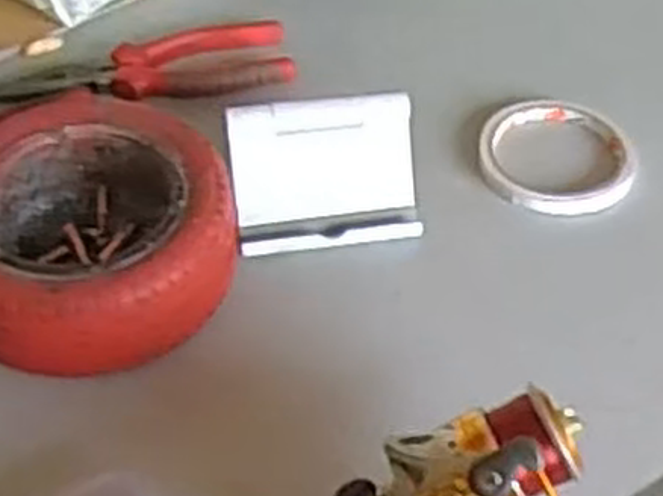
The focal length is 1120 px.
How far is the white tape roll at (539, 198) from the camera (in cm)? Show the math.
Opposite edges: (477, 157), (638, 158)
Physical span ≈ 9.6 cm
Span in pixels = √((638 − 477)² + (158 − 157)²) = 161 px
Depth = focal length × physical span / span in pixels = 1120 × 9.6 / 161 = 66.8 cm
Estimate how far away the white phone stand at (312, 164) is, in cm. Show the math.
Opposite edges: (232, 182), (414, 166)
Physical span ≈ 9.9 cm
Span in pixels = √((414 − 232)² + (182 − 166)²) = 183 px
Depth = focal length × physical span / span in pixels = 1120 × 9.9 / 183 = 60.6 cm
